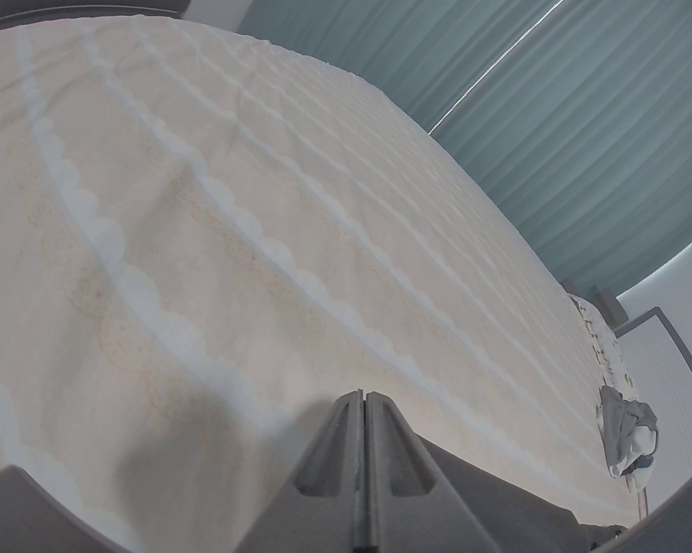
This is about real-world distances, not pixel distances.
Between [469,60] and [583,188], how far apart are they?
3.195ft

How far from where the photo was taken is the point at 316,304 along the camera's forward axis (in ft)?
0.49

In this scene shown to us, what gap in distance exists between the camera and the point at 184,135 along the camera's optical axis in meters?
0.15

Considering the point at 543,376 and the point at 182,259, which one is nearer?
the point at 182,259

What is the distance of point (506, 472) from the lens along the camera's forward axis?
0.15 m

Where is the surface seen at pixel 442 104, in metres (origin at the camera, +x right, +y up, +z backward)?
(0.529, 0.964, -1.175)

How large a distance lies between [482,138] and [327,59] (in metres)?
1.07

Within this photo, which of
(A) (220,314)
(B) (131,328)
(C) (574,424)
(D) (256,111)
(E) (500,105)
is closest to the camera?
(B) (131,328)

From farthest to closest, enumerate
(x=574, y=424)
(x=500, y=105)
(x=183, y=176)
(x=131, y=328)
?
1. (x=500, y=105)
2. (x=574, y=424)
3. (x=183, y=176)
4. (x=131, y=328)

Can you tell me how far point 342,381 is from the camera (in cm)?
13.0

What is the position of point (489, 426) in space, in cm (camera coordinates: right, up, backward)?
(11.7, -12.6, -17.3)

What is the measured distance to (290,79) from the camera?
1.189 feet

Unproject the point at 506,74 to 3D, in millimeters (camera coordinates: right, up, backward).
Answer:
(833, 1065, -945)

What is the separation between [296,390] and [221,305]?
0.05 m

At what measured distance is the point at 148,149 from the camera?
12.7 cm

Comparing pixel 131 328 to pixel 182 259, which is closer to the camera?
pixel 131 328

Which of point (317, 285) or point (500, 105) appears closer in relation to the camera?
point (317, 285)

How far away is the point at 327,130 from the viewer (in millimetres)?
308

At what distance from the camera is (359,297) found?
0.566 ft

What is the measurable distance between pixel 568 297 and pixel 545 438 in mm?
1265

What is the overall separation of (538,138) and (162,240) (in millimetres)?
1644

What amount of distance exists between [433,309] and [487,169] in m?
1.43

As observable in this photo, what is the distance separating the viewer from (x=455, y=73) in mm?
1056
